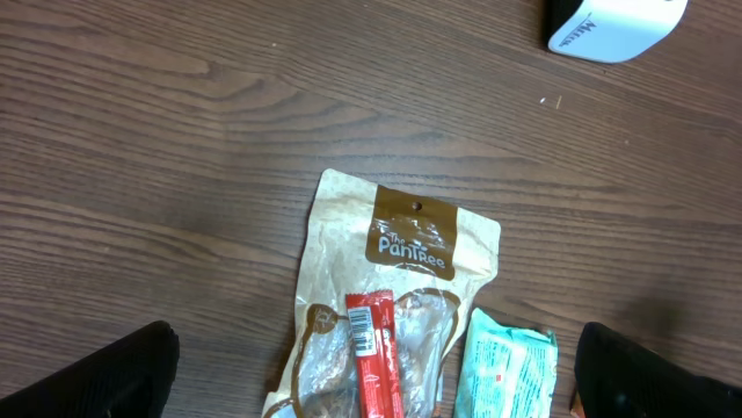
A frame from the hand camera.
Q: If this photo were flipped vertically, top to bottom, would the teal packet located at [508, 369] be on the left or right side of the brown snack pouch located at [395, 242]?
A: right
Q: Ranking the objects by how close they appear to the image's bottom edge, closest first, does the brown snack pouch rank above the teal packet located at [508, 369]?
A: no
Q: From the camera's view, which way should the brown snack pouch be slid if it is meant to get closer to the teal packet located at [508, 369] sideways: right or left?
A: right
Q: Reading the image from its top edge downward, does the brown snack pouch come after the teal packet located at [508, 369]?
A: no
